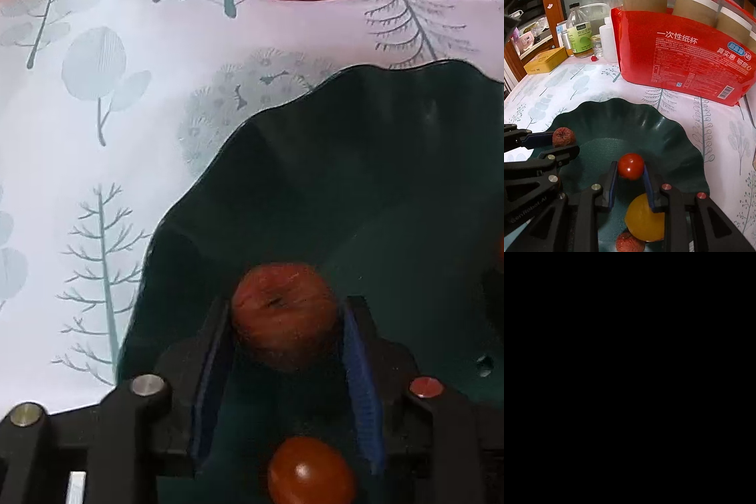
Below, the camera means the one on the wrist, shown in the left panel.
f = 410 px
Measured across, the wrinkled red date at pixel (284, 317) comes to 3 cm.
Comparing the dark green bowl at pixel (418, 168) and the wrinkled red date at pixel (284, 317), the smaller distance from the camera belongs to the wrinkled red date.
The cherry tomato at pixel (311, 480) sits 10 cm from the camera.
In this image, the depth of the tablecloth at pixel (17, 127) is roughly 17 cm.
